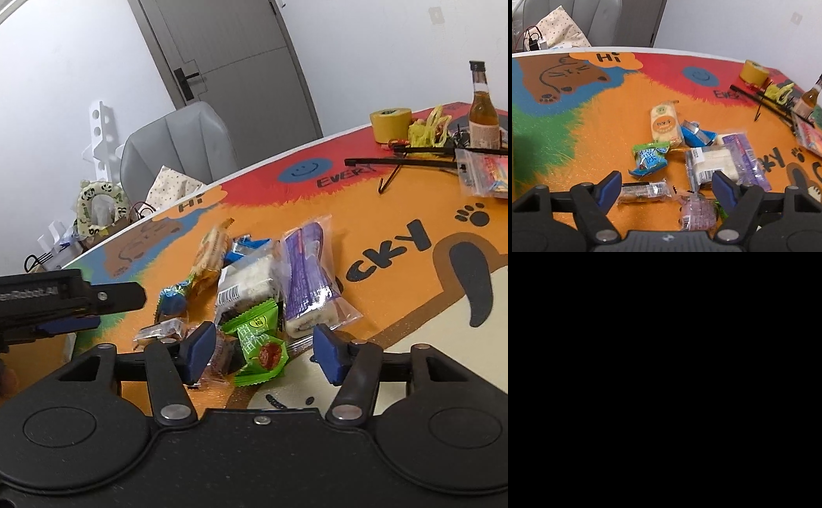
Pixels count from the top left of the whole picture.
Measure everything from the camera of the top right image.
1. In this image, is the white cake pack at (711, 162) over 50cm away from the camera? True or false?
false
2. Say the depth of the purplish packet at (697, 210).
approx. 20.6cm
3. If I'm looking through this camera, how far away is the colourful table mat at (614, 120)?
approx. 30.7cm
